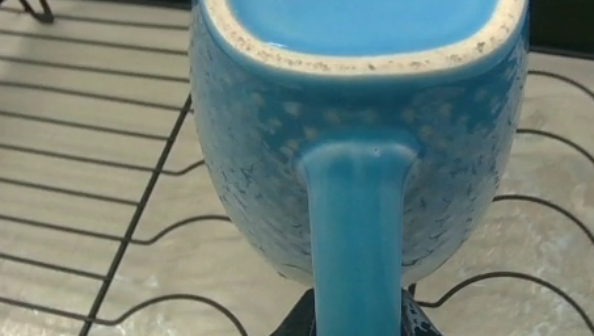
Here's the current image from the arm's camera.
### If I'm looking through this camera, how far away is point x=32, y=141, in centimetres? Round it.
32 cm

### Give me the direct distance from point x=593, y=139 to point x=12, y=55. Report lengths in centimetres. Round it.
33 cm

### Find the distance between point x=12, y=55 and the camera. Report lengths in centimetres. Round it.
36 cm

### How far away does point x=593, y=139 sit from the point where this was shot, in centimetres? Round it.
25 cm

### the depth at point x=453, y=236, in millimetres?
113 mm

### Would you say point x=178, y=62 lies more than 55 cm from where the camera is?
no

